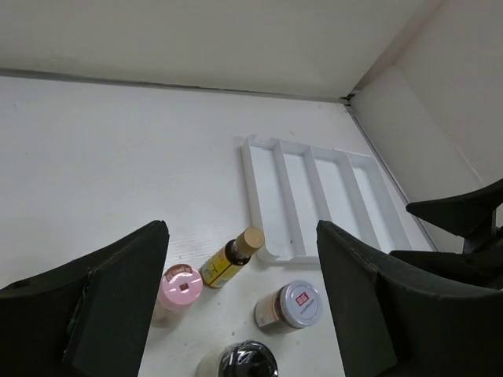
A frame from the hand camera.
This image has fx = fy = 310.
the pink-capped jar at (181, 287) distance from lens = 13.4 in
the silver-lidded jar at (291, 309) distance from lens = 15.6 in
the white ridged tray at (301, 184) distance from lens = 26.0 in
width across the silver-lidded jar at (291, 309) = 2.2 in
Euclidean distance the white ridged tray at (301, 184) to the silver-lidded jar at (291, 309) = 12.5 in
